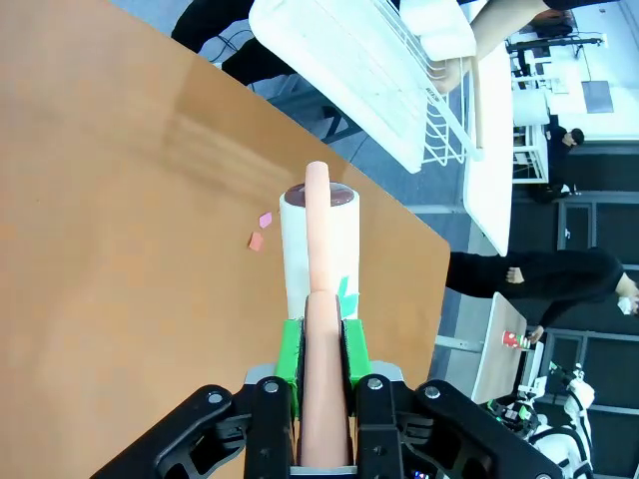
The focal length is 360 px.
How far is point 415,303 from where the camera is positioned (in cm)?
100.9

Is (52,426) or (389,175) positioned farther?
(389,175)

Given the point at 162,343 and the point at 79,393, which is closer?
the point at 79,393

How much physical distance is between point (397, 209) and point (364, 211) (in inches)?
6.24

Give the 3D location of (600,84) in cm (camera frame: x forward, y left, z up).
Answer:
(316.4, -347.5, 198.2)

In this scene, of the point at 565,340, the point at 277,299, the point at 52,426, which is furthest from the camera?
the point at 565,340

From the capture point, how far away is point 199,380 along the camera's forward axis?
1.510 ft

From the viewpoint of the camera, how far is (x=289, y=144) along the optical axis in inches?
22.81

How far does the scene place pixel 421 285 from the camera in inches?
40.82

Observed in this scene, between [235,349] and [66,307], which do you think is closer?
[66,307]

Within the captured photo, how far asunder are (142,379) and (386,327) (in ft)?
2.03

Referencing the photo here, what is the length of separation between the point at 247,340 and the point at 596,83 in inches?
193.98

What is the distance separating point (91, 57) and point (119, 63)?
0.123 feet

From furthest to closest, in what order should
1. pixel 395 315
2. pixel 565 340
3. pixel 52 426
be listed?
pixel 565 340
pixel 395 315
pixel 52 426

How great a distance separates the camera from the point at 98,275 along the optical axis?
1.157 feet

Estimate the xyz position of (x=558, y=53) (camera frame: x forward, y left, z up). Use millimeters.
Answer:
(3369, -3007, 2402)

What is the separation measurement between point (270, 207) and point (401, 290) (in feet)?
1.66

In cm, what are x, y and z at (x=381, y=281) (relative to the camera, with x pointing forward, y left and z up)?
(83.8, -14.8, -8.6)

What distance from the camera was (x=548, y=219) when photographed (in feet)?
12.36

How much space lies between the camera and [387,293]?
864 mm

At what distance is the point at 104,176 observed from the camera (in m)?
0.35

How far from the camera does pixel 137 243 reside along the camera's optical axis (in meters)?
0.39

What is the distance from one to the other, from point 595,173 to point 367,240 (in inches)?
169.60
